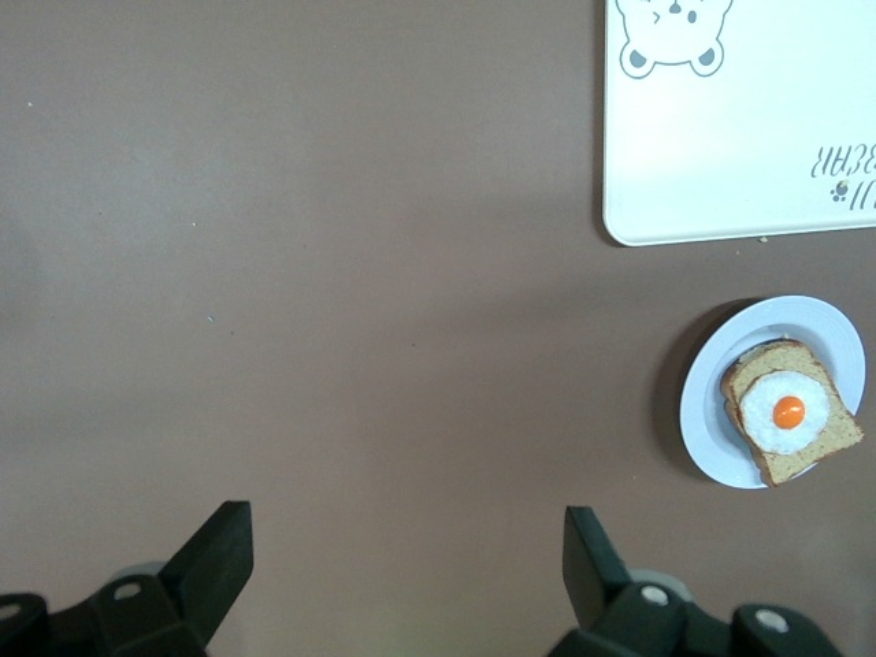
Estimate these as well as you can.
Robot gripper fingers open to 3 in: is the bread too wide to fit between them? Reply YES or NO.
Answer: YES.
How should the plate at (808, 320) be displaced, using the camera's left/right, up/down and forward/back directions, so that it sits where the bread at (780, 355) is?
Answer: Left 0.9 in; down 1.4 in; forward 0.4 in.
